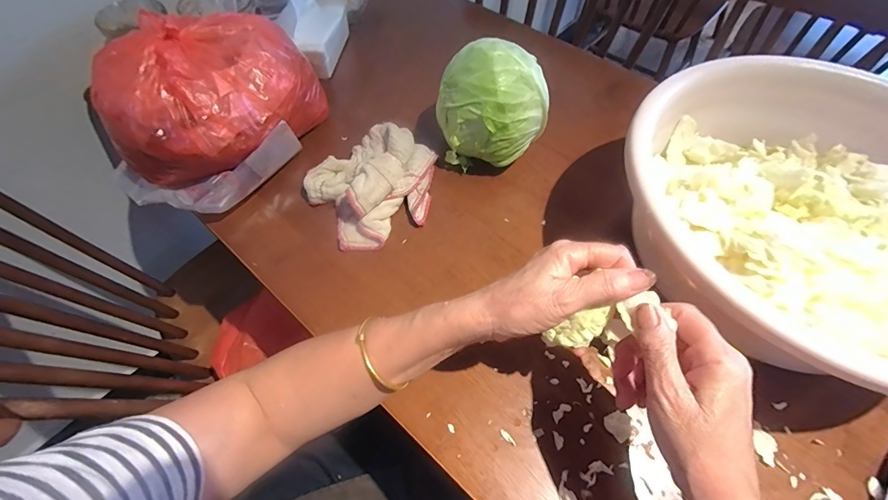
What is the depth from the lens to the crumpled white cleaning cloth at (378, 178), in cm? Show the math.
Opposite edges: (337, 221), (437, 154)
Actual size parallel to the image plane: about 14.3 cm
Size in pixels = sqrt((437 - 337)^2 + (221 - 154)^2) = 120 px
Focal length: about 380 px
Distance from the camera = focal length * actual size / size in pixels = 380 * 14.3 / 120 = 45.3 cm
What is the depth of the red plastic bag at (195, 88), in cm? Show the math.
Opposite edges: (89, 98), (326, 98)
Actual size parallel to the image plane: about 27.7 cm
Size in pixels = 326 - 89 = 237 px
Distance from the camera = focal length * actual size / size in pixels = 380 * 27.7 / 237 = 44.4 cm
